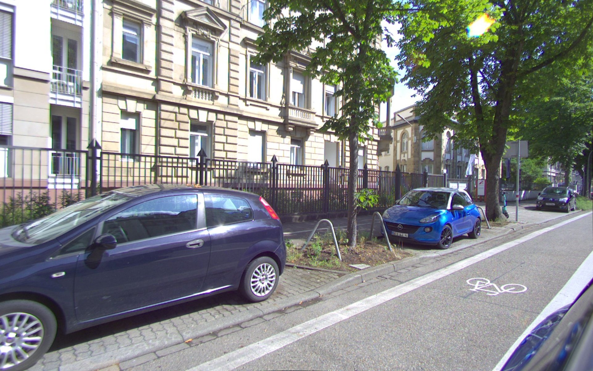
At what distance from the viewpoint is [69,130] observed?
14051 mm

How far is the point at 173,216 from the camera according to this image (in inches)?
164

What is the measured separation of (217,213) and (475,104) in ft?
43.1

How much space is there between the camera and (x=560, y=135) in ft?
76.8

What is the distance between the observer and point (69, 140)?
14057mm

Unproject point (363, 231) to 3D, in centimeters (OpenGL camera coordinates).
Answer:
(218, -145, -935)

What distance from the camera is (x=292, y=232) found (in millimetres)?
8683

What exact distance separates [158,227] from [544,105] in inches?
1256

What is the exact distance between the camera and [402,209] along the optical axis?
27.0 feet

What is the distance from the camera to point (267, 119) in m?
17.1

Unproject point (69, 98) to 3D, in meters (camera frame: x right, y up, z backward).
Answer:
(-8.27, 2.98, -11.40)

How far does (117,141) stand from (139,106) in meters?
1.67

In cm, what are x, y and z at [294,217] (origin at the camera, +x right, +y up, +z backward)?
(7, -119, -1065)

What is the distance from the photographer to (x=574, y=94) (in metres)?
22.3

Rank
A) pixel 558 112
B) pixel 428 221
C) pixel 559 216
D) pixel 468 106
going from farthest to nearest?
pixel 558 112 > pixel 559 216 > pixel 468 106 > pixel 428 221

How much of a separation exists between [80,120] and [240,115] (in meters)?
7.00

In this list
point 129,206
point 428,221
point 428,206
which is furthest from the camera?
point 428,206

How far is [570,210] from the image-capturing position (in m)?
19.7

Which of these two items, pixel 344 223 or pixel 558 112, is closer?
pixel 344 223

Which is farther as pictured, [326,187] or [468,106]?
[468,106]

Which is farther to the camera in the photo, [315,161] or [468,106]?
[315,161]

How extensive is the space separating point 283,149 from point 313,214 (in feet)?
24.7

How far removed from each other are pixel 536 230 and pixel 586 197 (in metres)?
22.7
